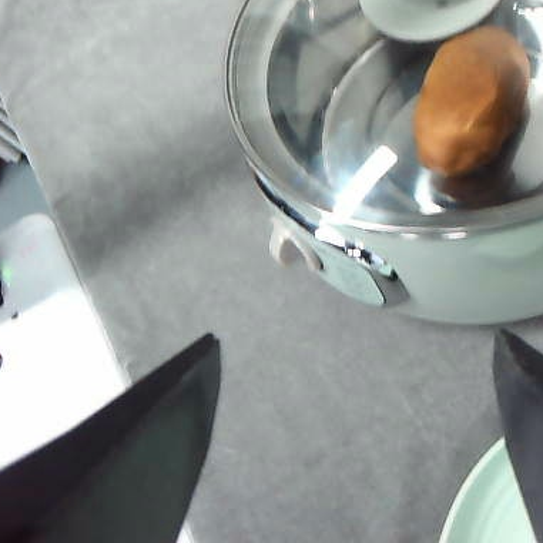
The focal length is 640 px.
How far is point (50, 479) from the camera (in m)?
0.075
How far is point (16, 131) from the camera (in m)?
0.580
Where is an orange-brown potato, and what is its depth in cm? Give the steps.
Pixel: (471, 101)
Endpoints: (438, 175), (505, 31)
Span in pixels = sqrt((505 - 438)^2 + (175 - 31)^2) = 159 px
True span: about 9.2 cm
Depth = focal length * true span / span in pixels = 640 * 9.2 / 159 = 37.0 cm
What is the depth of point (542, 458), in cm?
9.9
